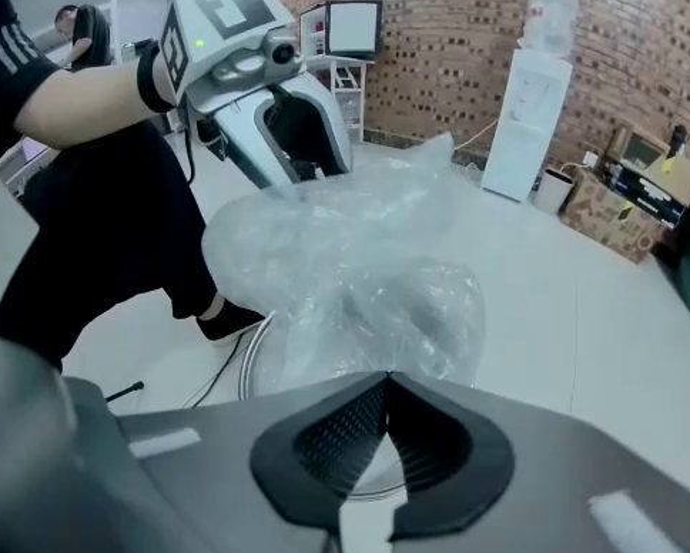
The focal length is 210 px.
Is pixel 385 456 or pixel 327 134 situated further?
pixel 385 456

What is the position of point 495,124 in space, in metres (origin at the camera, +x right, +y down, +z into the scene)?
(1.031, -1.106, 1.089)

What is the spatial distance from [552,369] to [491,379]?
0.669 feet

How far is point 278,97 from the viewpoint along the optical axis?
0.150 metres

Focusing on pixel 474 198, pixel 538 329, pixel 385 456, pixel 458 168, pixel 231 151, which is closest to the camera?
pixel 231 151

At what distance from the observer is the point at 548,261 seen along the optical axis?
0.657 m

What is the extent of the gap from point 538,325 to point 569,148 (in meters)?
1.361

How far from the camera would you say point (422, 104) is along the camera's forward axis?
1.372 metres

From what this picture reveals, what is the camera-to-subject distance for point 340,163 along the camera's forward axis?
0.178 meters

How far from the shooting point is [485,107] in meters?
1.066

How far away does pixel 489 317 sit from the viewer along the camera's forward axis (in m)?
0.541

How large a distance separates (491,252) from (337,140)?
2.635 feet

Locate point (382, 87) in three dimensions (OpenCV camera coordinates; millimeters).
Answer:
(258, -1658, 1487)

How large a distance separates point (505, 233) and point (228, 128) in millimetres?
1064

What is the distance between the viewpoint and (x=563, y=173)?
89.2 centimetres

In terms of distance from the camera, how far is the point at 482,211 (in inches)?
36.69

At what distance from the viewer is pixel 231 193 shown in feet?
4.220

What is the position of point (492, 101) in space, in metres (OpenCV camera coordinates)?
(0.973, -1.240, 1.005)

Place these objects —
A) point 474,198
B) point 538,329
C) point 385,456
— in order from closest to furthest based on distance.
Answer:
point 385,456
point 538,329
point 474,198

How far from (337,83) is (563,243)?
6.313 feet

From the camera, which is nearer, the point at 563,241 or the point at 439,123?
the point at 563,241

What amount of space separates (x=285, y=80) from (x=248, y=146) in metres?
0.070

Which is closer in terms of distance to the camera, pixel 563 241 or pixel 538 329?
pixel 538 329
